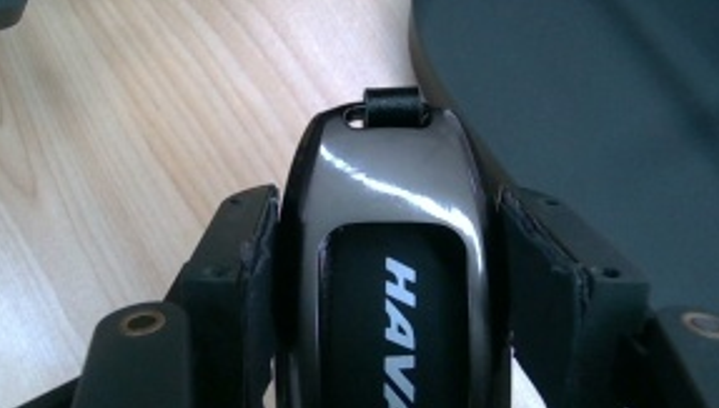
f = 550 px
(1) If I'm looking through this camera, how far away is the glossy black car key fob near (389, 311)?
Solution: 8.4 cm
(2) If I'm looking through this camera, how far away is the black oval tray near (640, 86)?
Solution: 23.7 cm
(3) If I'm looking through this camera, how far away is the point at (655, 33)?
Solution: 24.2 cm
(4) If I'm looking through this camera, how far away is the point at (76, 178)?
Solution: 23.6 cm
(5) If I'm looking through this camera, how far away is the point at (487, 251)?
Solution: 8.7 cm
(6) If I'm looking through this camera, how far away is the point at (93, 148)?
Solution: 23.9 cm
